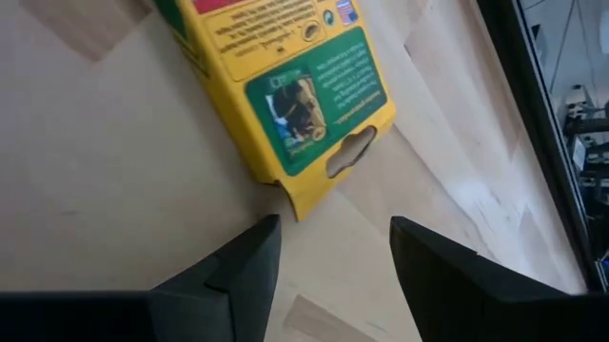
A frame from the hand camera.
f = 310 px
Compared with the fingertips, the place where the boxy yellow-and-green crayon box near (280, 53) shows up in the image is higher.
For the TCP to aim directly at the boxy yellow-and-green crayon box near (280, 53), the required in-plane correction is 1.9 centimeters left and 5.8 centimeters up.
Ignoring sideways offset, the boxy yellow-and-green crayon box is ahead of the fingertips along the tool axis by 1.1 centimeters.
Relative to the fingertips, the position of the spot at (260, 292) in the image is lower.
